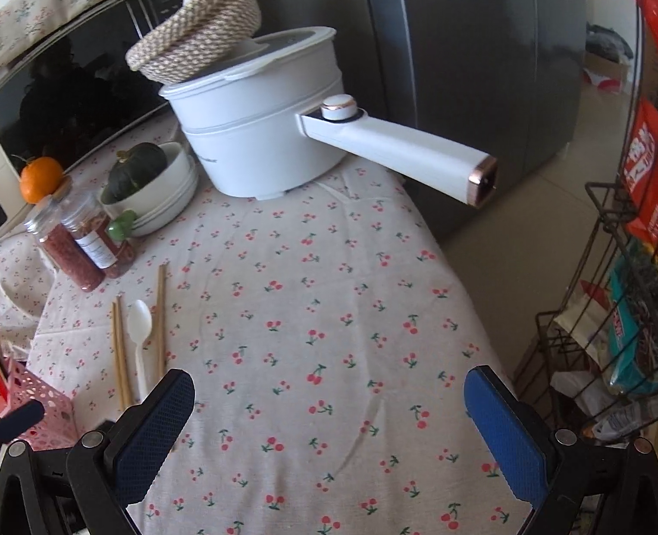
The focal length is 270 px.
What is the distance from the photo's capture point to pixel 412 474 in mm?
176

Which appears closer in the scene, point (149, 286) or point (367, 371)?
point (367, 371)

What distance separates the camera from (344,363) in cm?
24.6

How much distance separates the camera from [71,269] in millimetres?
343

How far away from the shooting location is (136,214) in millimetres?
376

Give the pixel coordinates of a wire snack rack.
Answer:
(622, 307)

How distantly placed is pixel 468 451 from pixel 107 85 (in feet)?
2.340

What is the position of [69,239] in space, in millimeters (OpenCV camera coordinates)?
(-352, -41, 327)

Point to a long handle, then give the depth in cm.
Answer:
(398, 151), 24.9 cm

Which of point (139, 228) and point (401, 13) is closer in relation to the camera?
point (401, 13)

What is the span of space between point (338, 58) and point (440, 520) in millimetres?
620

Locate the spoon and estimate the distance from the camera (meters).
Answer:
[138, 328], 0.309 meters

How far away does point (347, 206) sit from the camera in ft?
1.212

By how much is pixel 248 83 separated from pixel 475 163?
0.228m

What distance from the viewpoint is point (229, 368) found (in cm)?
26.4

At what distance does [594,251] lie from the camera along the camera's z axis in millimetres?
623

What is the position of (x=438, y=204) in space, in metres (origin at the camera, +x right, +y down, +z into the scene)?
(0.222, -0.129, 0.614)

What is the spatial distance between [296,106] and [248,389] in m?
0.287

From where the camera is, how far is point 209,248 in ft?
1.229

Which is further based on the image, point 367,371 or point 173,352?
point 173,352
